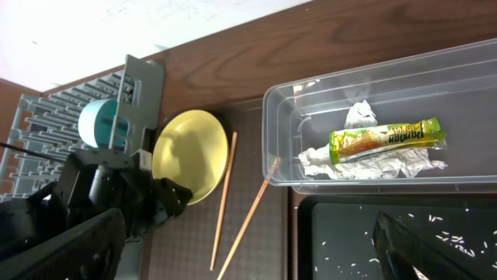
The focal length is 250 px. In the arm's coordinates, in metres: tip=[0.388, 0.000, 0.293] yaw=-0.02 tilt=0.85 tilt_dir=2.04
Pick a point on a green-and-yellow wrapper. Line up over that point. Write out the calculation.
Green-and-yellow wrapper: at (356, 143)
Going straight down, the gripper lands at: (350, 220)
Offset right in the picture ≈ 0.022 m
Offset up in the picture ≈ 0.097 m
Picture right, in the arm's axes = (cos(yaw), sin(yaw)) = (cos(-0.02), sin(-0.02)) = (1.000, -0.020)
Picture up, in the arm's axes = (-sin(yaw), cos(yaw)) = (0.020, 1.000)
Move = offset right × picture right + offset up × picture up = 0.022 × (1.000, -0.020) + 0.097 × (0.020, 1.000) = (0.024, 0.097) m
New position = tip + move = (0.388, 0.000) + (0.024, 0.097) = (0.412, 0.097) m
Distance to move = √(0.024² + 0.097²) = 0.100 m
Lined up to begin with (within 0.02 m)? 0.100 ≥ 0.02, so no
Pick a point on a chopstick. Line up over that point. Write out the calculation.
Chopstick: at (235, 134)
Going straight down, the gripper lands at: (350, 220)
Offset right in the picture ≈ -0.182 m
Offset up in the picture ≈ 0.148 m
Picture right, in the arm's axes = (cos(yaw), sin(yaw)) = (cos(-0.02), sin(-0.02)) = (1.000, -0.020)
Picture up, in the arm's axes = (-sin(yaw), cos(yaw)) = (0.020, 1.000)
Move = offset right × picture right + offset up × picture up = -0.182 × (1.000, -0.020) + 0.148 × (0.020, 1.000) = (-0.179, 0.152) m
New position = tip + move = (0.388, 0.000) + (-0.179, 0.152) = (0.209, 0.152) m
Distance to move = √((-0.179)² + 0.152²) = 0.235 m
Lined up to begin with (within 0.02 m)? 0.235 ≥ 0.02, so no
